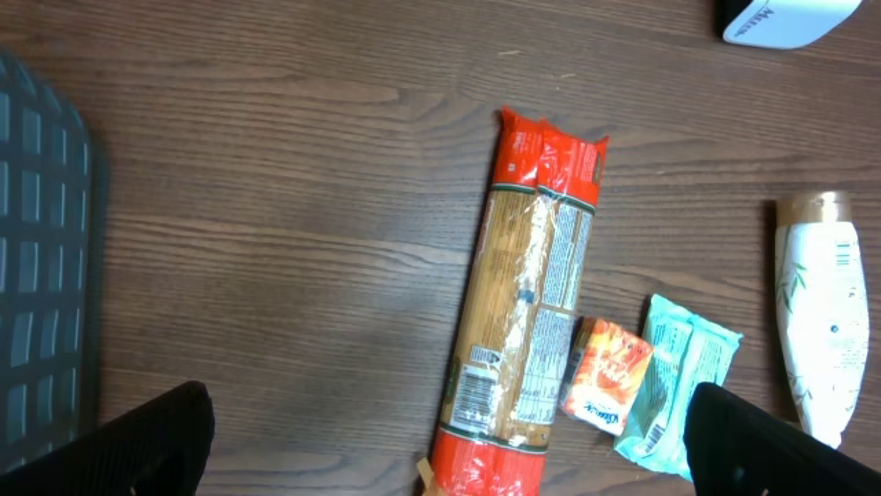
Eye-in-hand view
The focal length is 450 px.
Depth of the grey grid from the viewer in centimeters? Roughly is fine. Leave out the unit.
25
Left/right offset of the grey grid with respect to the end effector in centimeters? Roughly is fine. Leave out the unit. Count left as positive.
22
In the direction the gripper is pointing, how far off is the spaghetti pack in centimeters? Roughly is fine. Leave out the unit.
20
